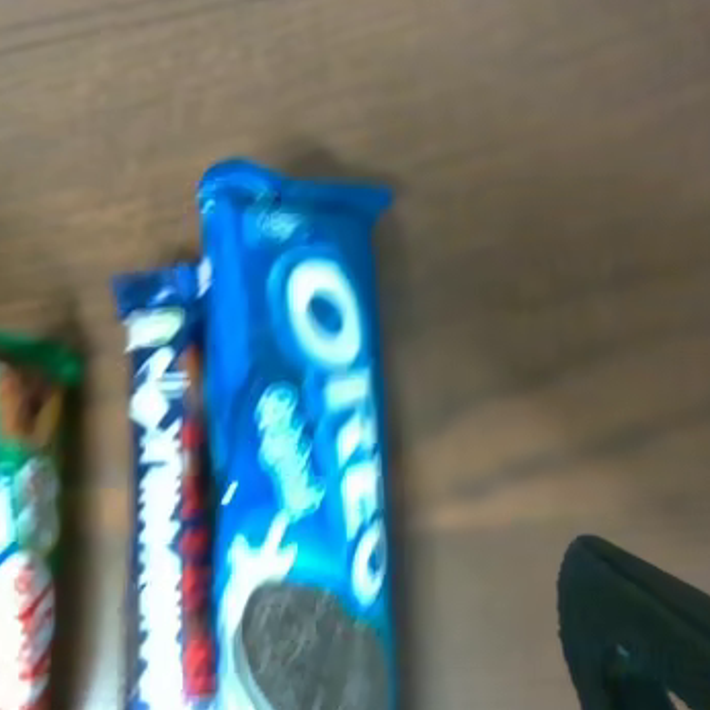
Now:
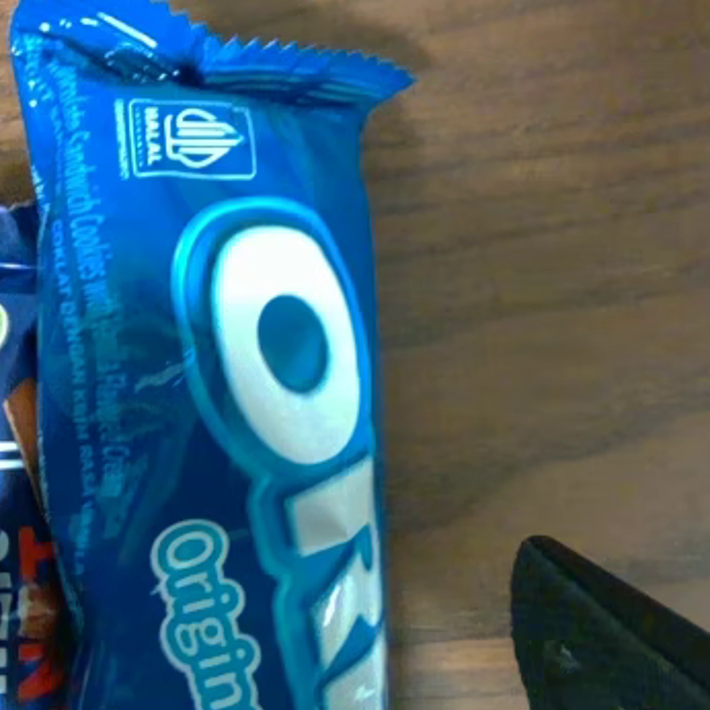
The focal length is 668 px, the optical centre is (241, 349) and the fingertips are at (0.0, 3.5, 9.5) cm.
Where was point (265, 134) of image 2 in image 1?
[312, 222]
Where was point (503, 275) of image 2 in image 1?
[452, 297]
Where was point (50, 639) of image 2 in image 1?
[199, 476]
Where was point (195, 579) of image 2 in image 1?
[281, 413]
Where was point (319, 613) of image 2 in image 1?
[340, 434]
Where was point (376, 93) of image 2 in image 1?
[374, 206]
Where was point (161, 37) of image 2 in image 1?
[267, 186]
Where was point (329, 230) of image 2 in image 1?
[343, 260]
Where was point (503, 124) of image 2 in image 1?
[447, 219]
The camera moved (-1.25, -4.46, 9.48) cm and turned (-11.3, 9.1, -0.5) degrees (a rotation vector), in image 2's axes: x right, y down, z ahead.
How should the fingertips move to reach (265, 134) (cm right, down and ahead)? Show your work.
Match in image 1: (312, 222)
Lens distortion: small
Corrected for the turn = (312, 222) rotated by (11.3, -9.1, 0.5) degrees = (208, 79)
Parallax in x = 208 - 265 = -57 px
Pixels from centre = 208 - 241 = -33 px
Depth = (focal length * move right - pixels from centre * move ahead) / parallax = (668 * (-1.25) - (-33) * 9.48) / (-57) = (-835 - (-312.84)) / (-57) = -522.16 / (-57) = 9.2 cm
Right of the camera = (x - centre x) * depth / focal length = (265 - 241) * 9.2 / 668 = 0.3 cm
Down from the camera = (y - centre y) * depth / focal length = (134 - 349) * 9.2 / 668 = -3.0 cm
From the fingertips = (right, down, depth) - fingertips = (0.3, -3.0, 9.2) - (0.0, 3.5, 9.5) = (0.3, -6.5, -0.3) cm
If I closed now, would that point be between the fingertips? no
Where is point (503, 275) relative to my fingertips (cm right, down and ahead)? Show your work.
Match in image 1: (452, 297)
Lens distortion: small
Corrected for the turn = (452, 297) rotated by (11.3, -9.1, 0.5) degrees = (346, 166)
Parallax in x = 346 - 503 = -157 px
Pixels from centre = 346 - 241 = 105 px
Depth = (focal length * move right - pixels from centre * move ahead) / parallax = (668 * (-1.25) - 105 * 9.48) / (-157) = (-835 - 995.4) / (-157) = -1830.4 / (-157) = 11.7 cm
Right of the camera = (x - centre x) * depth / focal length = (503 - 241) * 11.7 / 668 = 4.6 cm
Down from the camera = (y - centre y) * depth / focal length = (275 - 349) * 11.7 / 668 = -1.3 cm
From the fingertips = (right, down, depth) - fingertips = (4.6, -1.3, 11.7) - (0.0, 3.5, 9.5) = (4.6, -4.8, 2.2) cm
If I closed now, would that point be between the fingertips? no
